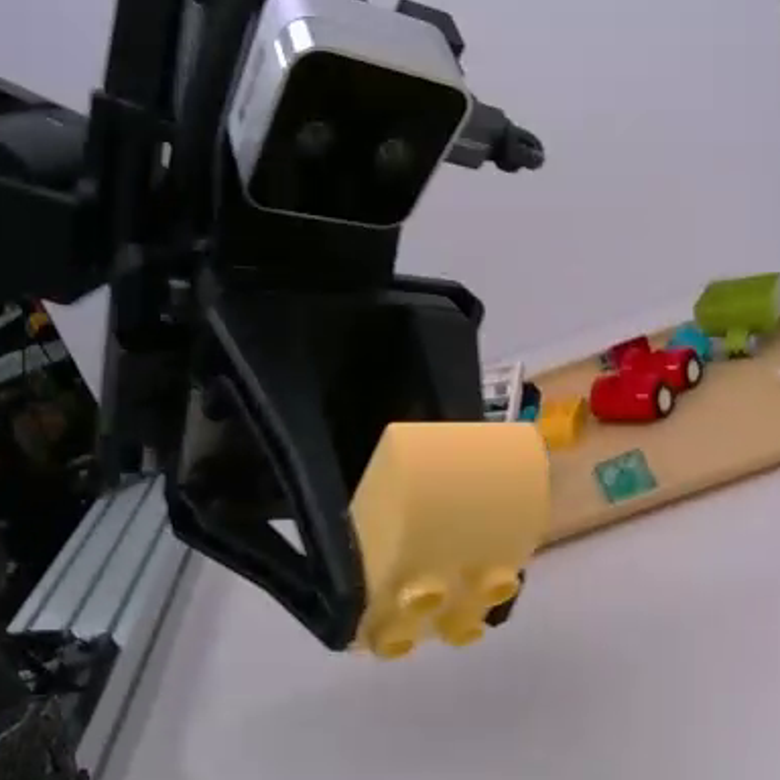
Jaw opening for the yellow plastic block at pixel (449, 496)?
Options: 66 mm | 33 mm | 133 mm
33 mm
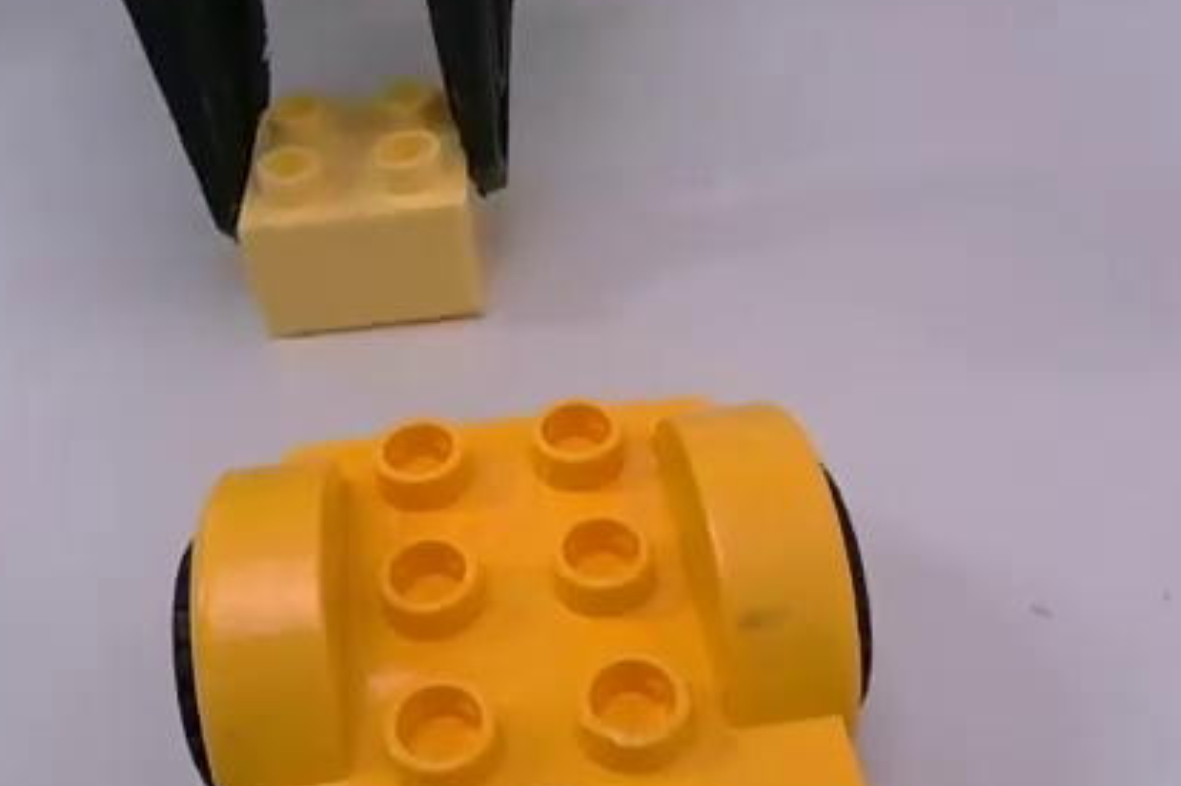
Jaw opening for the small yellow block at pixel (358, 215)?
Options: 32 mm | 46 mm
32 mm
